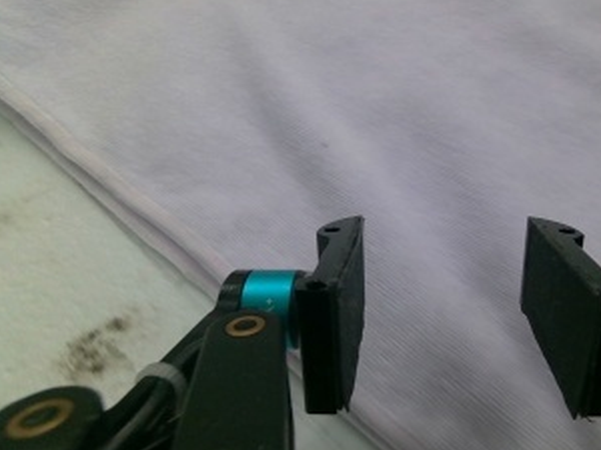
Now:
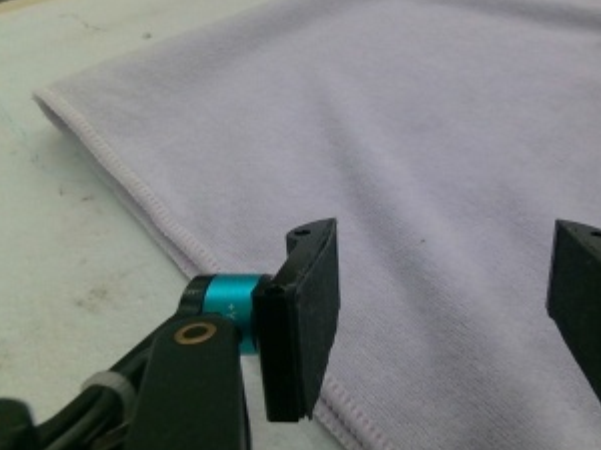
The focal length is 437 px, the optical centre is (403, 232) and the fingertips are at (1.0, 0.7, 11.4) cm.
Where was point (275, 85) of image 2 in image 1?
[186, 17]
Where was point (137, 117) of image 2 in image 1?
[32, 46]
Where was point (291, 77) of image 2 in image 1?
[203, 9]
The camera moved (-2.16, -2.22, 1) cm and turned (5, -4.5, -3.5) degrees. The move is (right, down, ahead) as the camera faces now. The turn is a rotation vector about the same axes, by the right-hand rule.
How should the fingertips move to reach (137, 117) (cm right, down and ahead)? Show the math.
Match in image 1: (32, 46)
Lens distortion: small
Corrected for the turn = (32, 46) rotated by (-5, 4.5, 3.5) degrees = (108, 80)
Parallax in y = 80 - 117 = -37 px
Pixels from centre = 80 - 232 = -152 px
Depth = (focal length * move down - pixels from centre * move ahead) / parallax = (437 * (-2.22) - (-152) * 1) / (-37) = (-970.14 - (-152)) / (-37) = -818.14 / (-37) = 22.1 cm
Right of the camera: about -13.6 cm
Down from the camera: about -5.9 cm
Offset = (right, down, depth) - fingertips = (-13.6, -5.9, 22.1) - (1.0, 0.7, 11.4) = (-14.6, -6.6, 10.7) cm
Would closing now pinch that exact spot? no
